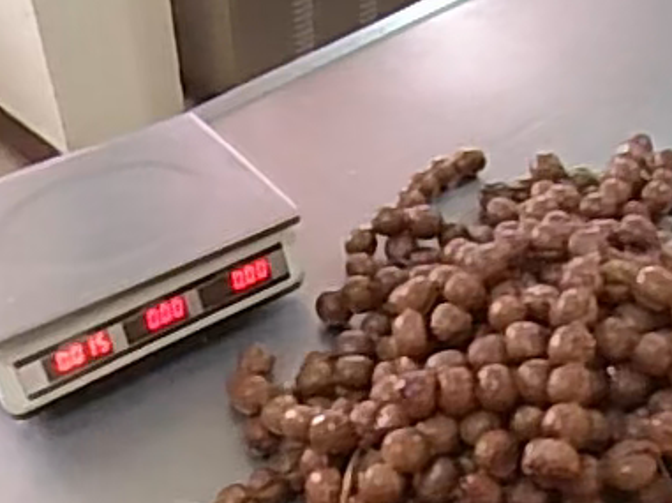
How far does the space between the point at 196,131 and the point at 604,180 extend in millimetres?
450

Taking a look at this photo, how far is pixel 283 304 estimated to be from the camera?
1095mm

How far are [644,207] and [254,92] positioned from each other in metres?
0.524

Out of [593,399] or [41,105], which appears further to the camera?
[41,105]

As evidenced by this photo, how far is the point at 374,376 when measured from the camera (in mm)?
930

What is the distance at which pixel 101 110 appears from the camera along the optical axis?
2.502 meters

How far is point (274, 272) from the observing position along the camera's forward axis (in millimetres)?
1066

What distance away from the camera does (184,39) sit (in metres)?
2.656

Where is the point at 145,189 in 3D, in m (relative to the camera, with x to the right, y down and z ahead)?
(-0.194, -0.062, 1.094)

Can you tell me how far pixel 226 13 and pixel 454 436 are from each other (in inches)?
74.10

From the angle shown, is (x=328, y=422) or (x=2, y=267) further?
(x=2, y=267)

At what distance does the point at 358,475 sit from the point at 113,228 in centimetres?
37.8

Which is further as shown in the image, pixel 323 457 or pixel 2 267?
pixel 2 267

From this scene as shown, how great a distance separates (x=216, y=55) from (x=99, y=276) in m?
1.715

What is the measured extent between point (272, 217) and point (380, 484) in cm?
33.8

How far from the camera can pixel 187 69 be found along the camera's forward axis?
270.3cm

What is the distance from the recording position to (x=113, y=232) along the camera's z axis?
104.8cm

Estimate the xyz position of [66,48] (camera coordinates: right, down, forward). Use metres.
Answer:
(-0.599, -0.448, 2.415)

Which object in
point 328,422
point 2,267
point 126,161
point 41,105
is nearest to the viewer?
point 328,422

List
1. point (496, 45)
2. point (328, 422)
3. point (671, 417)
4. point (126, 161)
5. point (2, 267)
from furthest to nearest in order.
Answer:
point (496, 45)
point (126, 161)
point (2, 267)
point (328, 422)
point (671, 417)

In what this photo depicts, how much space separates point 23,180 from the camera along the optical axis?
43.29 inches

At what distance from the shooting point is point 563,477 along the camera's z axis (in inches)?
29.25

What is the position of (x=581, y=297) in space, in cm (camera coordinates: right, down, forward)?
(19.0, 3.6, 82.3)
